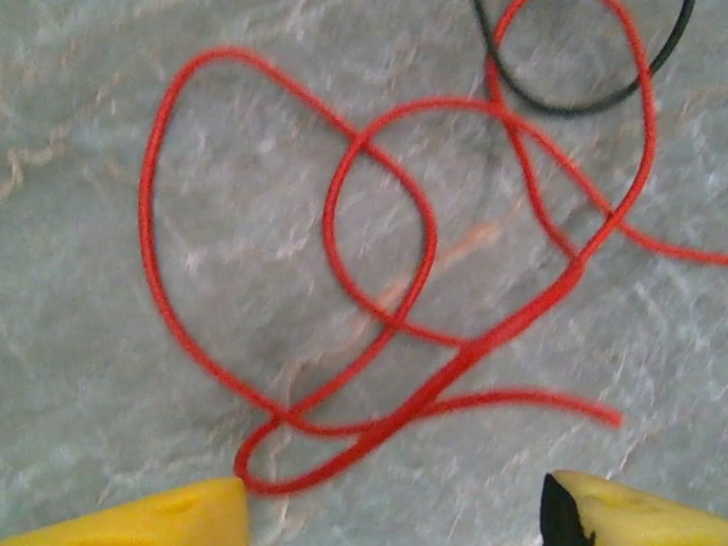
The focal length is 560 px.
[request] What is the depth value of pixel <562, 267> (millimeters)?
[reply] 175 millimeters
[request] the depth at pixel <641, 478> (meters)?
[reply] 0.168 meters
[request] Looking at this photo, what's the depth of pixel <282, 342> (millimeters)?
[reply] 160 millimeters
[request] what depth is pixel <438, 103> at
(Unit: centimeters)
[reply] 17.4 centimeters
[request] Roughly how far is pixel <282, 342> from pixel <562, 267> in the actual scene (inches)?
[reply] 3.5 inches
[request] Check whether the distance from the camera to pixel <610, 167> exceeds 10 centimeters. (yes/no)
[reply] yes
